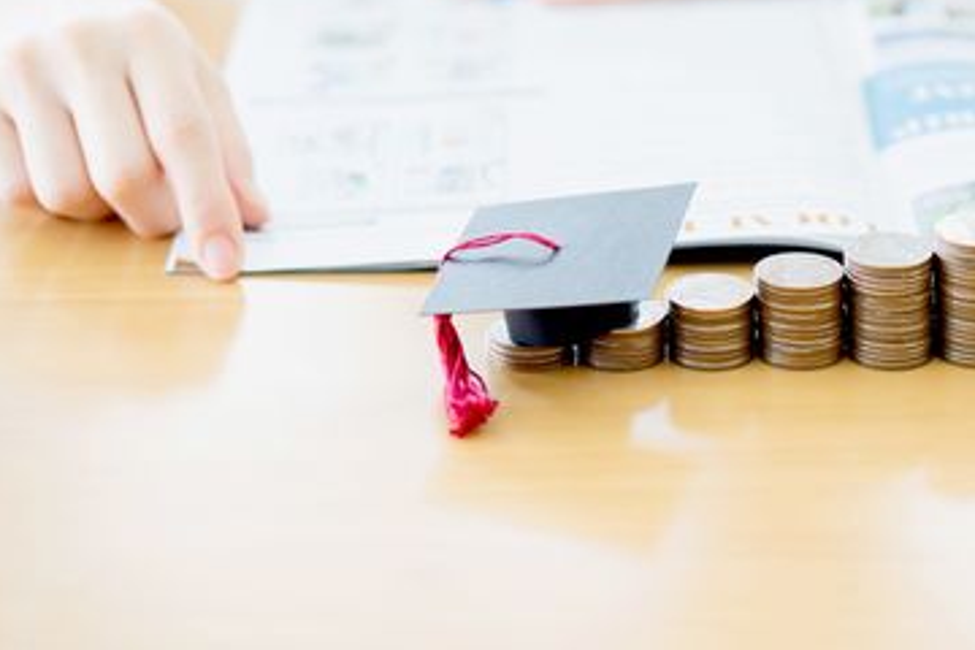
From where the picture was taken, the red tassel near (453, 353) is about 84 cm away.
Measured from the camera, the farther of the graduation cap and the book page near (534, 115) is the book page.
The straight-line distance between the red tassel near (453, 353) and pixel (505, 77) is 23 cm.
Seen from the camera, pixel (320, 158) lies at a depth of 99 cm.
